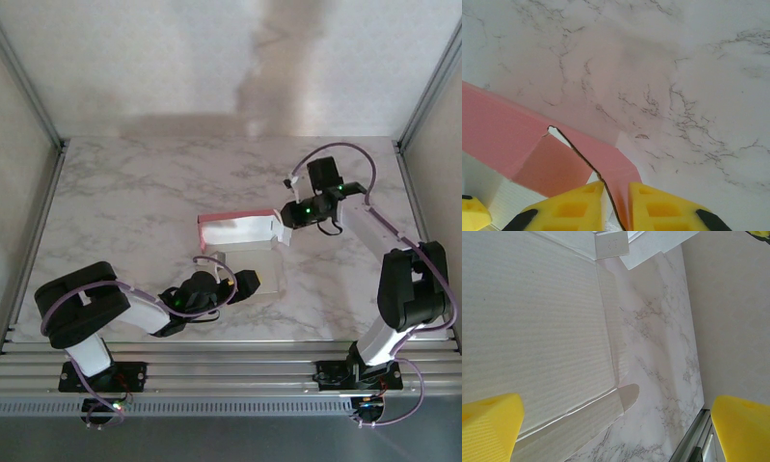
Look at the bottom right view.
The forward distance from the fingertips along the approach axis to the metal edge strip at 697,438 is 7.8 in.
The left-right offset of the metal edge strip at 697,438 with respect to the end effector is 7.1 in to the right.
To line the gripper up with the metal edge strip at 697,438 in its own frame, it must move 12.5 in down.
